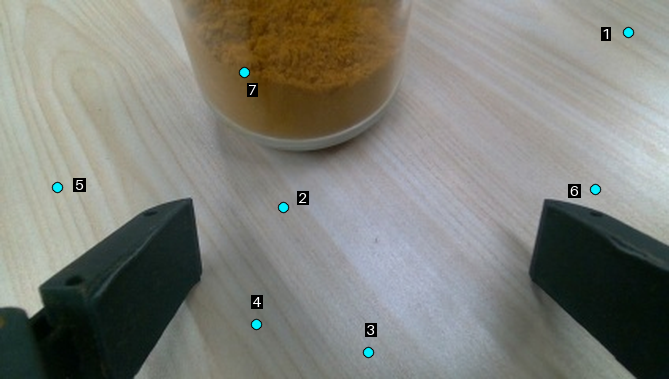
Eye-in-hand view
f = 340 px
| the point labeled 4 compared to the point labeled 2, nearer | point labeled 4 |
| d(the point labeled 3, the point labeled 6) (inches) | 5.0 |
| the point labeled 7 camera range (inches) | 5.0 |
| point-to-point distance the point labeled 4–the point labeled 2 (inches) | 1.9 |
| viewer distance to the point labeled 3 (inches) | 4.9 |
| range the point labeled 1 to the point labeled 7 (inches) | 9.3 |
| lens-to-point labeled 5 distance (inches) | 6.1 |
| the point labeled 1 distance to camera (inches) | 8.3 |
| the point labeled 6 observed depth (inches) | 6.2 |
